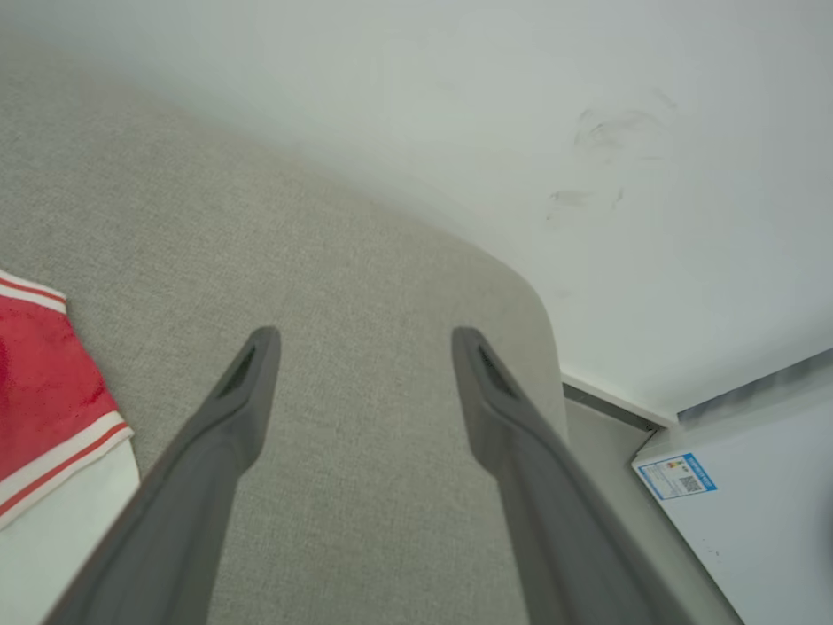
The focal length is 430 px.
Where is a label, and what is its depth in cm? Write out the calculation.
Location: (678, 480)
Opposite edges: (649, 485), (704, 471)
Size in pixels = √((704 - 649)² + (485 - 471)²) = 57 px
Physical size ≈ 10.3 cm
Depth = focal length × physical size / size in pixels = 430 × 10.3 / 57 = 77.7 cm
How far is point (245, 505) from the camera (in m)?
0.235
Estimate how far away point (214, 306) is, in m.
0.288
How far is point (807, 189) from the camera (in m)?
0.483
